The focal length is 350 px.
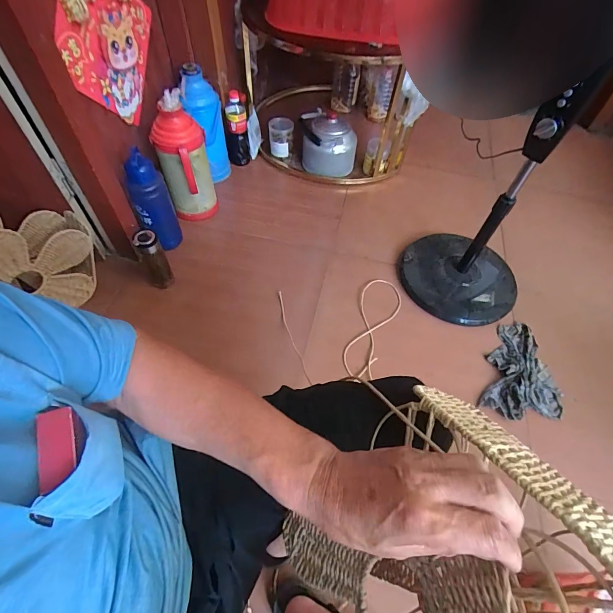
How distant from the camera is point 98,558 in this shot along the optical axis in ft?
0.920

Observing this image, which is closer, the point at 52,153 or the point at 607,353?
the point at 52,153

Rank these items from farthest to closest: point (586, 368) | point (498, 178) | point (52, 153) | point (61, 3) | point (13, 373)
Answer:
1. point (498, 178)
2. point (586, 368)
3. point (52, 153)
4. point (61, 3)
5. point (13, 373)

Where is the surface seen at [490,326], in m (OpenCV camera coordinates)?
(0.552, 0.059, 1.047)

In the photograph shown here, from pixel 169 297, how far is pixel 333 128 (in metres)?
0.849

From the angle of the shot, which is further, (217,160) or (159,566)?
(217,160)

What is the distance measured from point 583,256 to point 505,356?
20.24 inches

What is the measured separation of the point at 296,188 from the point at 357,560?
1.207 meters

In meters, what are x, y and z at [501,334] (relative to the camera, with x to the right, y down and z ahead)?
(0.577, 0.083, 1.036)

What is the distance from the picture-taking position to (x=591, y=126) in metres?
1.765

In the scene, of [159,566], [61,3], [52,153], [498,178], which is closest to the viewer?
[159,566]

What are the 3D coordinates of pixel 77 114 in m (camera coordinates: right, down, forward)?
(-0.506, -0.425, 0.773)

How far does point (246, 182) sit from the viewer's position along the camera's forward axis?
132.7 cm

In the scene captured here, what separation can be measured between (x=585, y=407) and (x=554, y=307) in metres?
0.311

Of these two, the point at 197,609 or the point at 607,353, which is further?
the point at 607,353

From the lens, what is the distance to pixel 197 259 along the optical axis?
1.144 meters

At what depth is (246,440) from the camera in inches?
12.20

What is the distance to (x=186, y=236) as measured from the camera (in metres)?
1.187

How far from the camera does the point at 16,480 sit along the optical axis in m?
0.233

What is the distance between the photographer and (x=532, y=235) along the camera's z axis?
116.9 centimetres

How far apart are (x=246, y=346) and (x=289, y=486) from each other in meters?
0.692

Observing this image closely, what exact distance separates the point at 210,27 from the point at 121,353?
1.033m

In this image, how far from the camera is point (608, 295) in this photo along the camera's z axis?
112.6cm
